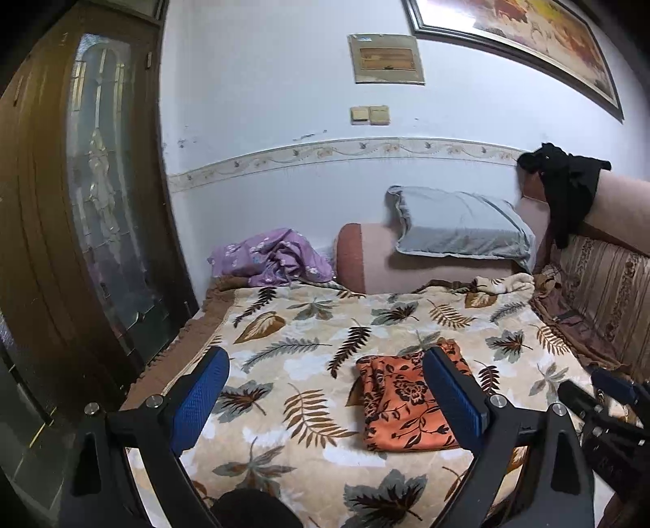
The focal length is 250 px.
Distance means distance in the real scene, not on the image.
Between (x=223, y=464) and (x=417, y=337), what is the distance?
0.580 meters

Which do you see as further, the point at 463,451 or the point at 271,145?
the point at 271,145

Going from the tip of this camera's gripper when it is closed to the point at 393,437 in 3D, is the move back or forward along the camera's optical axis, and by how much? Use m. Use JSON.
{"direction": "forward", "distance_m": 0.205}

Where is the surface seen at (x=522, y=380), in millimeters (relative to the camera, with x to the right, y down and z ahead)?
(489, 250, 424)

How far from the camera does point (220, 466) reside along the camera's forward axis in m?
0.334

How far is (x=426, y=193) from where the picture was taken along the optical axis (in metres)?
0.956

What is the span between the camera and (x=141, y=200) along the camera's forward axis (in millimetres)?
894

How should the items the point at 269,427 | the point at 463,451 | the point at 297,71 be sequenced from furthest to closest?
the point at 297,71
the point at 269,427
the point at 463,451

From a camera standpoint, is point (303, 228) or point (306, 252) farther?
point (303, 228)

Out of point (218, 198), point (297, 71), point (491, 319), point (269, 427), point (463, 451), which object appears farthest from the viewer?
point (218, 198)

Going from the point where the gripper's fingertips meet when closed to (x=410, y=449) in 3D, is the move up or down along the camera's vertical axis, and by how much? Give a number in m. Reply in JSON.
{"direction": "down", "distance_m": 0.246}

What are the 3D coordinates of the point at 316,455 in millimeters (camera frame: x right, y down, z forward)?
(-12, 317, 366)

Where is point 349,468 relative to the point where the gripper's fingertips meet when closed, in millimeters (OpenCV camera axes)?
(45, 293, 206)

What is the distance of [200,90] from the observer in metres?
0.905

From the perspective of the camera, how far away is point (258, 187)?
3.650ft

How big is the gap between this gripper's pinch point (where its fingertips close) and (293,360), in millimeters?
523

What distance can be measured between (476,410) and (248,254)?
0.896 m

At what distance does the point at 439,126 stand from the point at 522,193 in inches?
22.59

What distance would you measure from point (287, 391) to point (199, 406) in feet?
1.582

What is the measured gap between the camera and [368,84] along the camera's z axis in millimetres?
862

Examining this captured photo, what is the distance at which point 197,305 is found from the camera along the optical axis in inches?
51.38

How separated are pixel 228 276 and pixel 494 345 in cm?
93.9

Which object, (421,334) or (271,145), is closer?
(421,334)

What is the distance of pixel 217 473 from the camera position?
321 mm

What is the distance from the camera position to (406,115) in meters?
0.904

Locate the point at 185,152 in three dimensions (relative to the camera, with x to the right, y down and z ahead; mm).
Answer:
(-735, -673, 1056)

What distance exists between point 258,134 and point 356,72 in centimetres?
55.1
